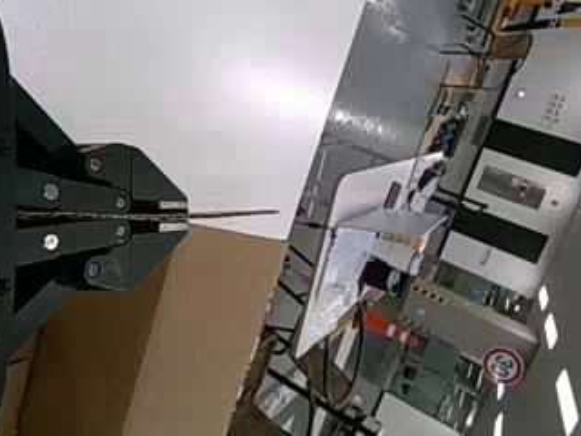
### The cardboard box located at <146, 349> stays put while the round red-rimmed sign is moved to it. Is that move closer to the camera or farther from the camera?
Closer.

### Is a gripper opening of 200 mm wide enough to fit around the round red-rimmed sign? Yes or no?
No.

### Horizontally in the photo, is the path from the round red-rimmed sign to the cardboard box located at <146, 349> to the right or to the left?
Left.

